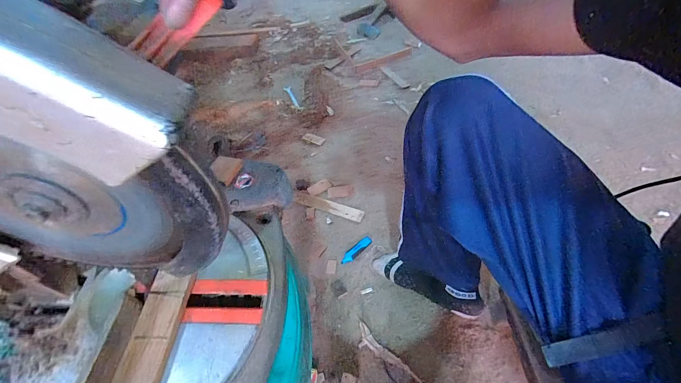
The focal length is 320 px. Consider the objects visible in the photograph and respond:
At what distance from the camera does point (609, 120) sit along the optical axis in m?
1.020

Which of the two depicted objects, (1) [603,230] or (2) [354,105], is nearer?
(1) [603,230]

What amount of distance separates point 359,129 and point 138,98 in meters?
1.070

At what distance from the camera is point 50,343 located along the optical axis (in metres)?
0.281

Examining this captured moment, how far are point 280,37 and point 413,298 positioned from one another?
1.426 meters

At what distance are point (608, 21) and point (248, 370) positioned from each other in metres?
0.419

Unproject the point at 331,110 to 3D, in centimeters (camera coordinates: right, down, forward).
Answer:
(-3.5, -31.3, 122.8)

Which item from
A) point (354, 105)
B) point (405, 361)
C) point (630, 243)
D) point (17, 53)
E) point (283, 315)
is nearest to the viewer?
point (17, 53)

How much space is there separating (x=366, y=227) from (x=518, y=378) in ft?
1.509

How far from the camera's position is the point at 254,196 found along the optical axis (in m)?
0.384

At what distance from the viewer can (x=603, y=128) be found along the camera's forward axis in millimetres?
1017

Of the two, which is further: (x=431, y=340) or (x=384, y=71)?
(x=384, y=71)

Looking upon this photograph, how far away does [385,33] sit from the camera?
1.537 m

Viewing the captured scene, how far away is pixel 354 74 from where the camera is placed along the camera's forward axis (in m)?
1.377

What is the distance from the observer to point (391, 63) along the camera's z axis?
139.3 cm

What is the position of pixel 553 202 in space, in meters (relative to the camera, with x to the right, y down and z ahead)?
(0.272, 0.014, 0.406)

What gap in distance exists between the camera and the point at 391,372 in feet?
2.123

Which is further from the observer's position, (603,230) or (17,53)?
(603,230)

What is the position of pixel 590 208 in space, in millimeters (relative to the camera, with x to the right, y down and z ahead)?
(315, 21, 402)

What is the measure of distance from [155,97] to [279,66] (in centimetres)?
144.9

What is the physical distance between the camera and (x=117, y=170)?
0.455 ft

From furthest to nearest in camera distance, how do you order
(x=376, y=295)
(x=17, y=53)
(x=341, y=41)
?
(x=341, y=41) → (x=376, y=295) → (x=17, y=53)

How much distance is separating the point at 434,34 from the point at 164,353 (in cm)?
39.1
